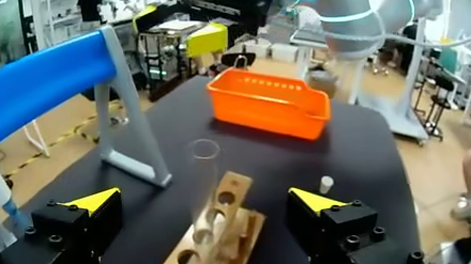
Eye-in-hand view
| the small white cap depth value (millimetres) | 336 |
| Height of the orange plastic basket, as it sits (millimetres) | 90 |
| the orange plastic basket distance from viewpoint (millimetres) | 467 |
